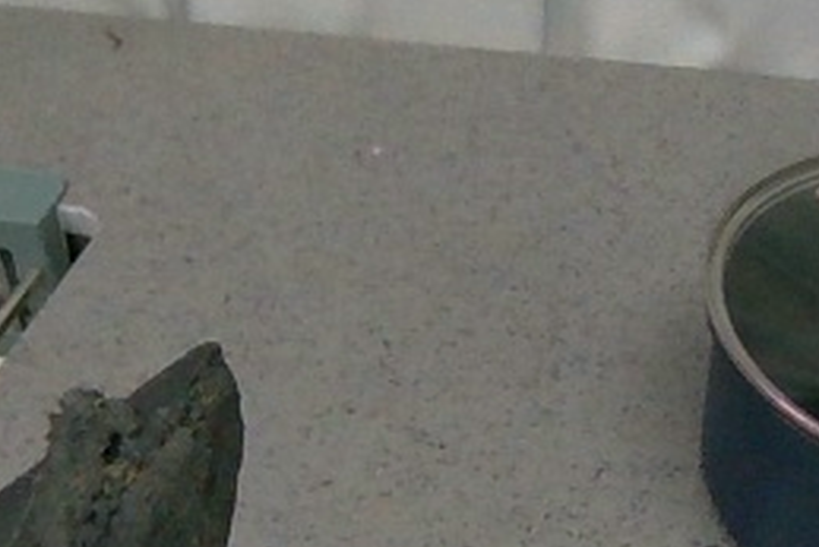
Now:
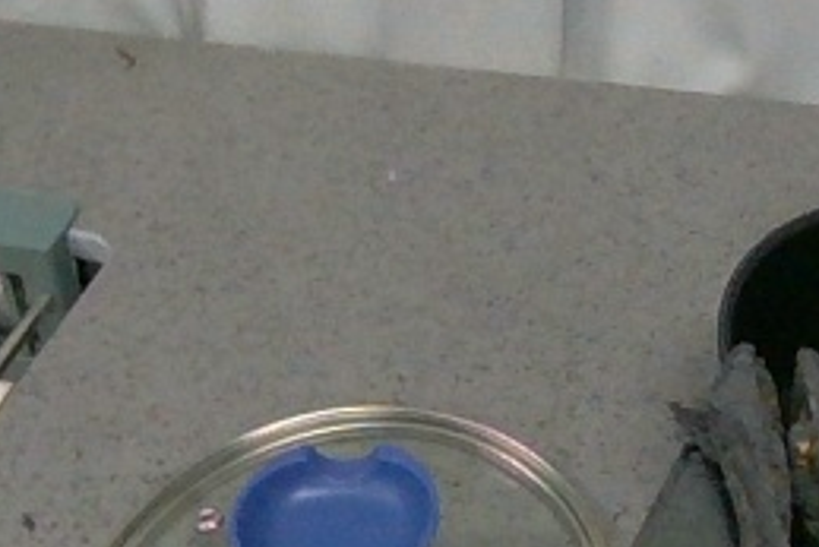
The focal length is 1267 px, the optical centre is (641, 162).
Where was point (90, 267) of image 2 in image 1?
[78, 240]
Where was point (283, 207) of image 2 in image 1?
[269, 181]
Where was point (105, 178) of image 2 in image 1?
[94, 156]
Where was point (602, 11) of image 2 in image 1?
out of view
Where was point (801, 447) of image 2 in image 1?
on the gripper
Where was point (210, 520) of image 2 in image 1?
hidden
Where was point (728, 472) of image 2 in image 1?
on the gripper
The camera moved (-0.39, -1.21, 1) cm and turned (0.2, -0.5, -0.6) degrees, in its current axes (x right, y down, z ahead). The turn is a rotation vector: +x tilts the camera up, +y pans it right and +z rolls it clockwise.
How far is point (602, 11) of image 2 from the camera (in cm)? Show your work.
Match in image 1: out of view, so can't triangulate
Depth ≈ 69.2 cm
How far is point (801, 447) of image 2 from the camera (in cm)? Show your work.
Match in image 1: it moves with the camera, so can't triangulate
Depth ≈ 8.5 cm
